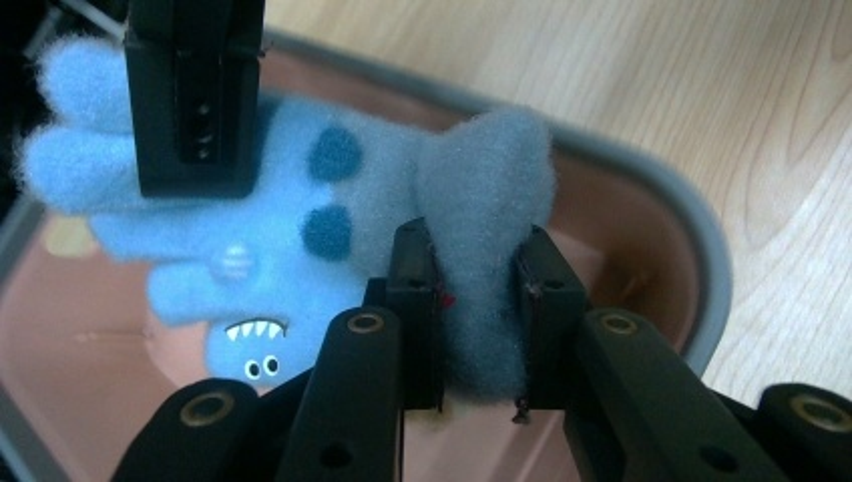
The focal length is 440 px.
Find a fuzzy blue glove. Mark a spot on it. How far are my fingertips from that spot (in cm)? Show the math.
Where the fingertips would meet: pixel (463, 270), depth ≈ 11.4 cm
Fuzzy blue glove: pixel (264, 260), depth ≈ 10.0 cm
Forward = object depth - fingertip depth = 10.0 - 11.4 = -1.4 cm
Right of the fingertips ≈ -4.7 cm
Down from the fingertips ≈ -0.3 cm
Distance = sqrt(forward^2 + right^2 + down^2) = sqrt((-1.4)^2 + (-4.7)^2 + (-0.3)^2) = 4.9 cm
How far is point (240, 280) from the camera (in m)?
0.101
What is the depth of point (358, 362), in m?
0.061
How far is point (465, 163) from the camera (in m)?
0.091
